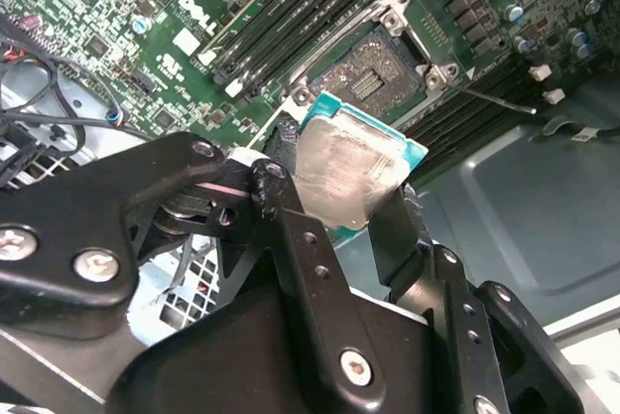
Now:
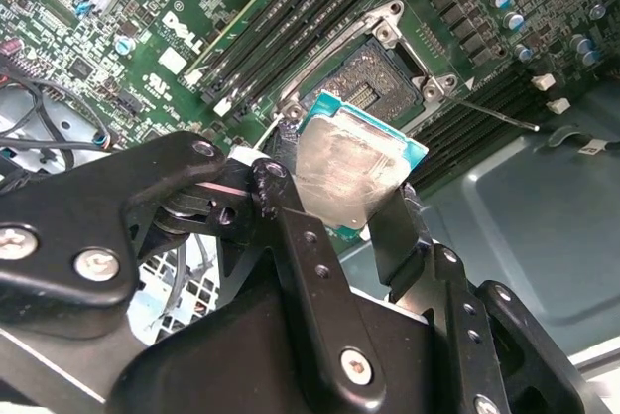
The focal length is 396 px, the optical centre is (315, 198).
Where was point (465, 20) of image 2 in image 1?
[468, 11]
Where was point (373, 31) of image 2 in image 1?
[381, 18]
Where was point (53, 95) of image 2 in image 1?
[67, 72]
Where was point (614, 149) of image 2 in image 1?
[605, 136]
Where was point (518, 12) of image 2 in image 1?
[518, 5]
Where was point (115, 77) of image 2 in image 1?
[130, 56]
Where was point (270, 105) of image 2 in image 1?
[279, 88]
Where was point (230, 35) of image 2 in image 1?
[245, 16]
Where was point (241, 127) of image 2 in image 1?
[250, 109]
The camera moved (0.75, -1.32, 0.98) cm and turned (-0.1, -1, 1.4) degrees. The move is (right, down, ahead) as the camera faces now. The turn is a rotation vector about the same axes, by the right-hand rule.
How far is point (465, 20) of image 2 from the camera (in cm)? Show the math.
In image 1: (468, 11)
Lens distortion: small
Without the rotation = (468, 11) rotated by (0.1, 1, -1.4) degrees = (471, 5)
Disparity in y = 5 - 20 = -15 px
Pixels from centre = 5 - 198 = -193 px
Depth = (focal length × move down - pixels from centre × move ahead) / disparity = (396 × (-1.32) - (-193) × 0.98) / (-15) = (-522.72 - (-189.14)) / (-15) = -333.58 / (-15) = 22.2 cm
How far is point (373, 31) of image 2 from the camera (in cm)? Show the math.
In image 1: (381, 18)
Lens distortion: small
Without the rotation = (381, 18) rotated by (0.1, 1, -1.4) degrees = (384, 15)
Disparity in y = 15 - 31 = -16 px
Pixels from centre = 15 - 198 = -183 px
Depth = (focal length × move down - pixels from centre × move ahead) / disparity = (396 × (-1.32) - (-183) × 0.98) / (-16) = (-522.72 - (-179.34)) / (-16) = -343.38 / (-16) = 21.5 cm
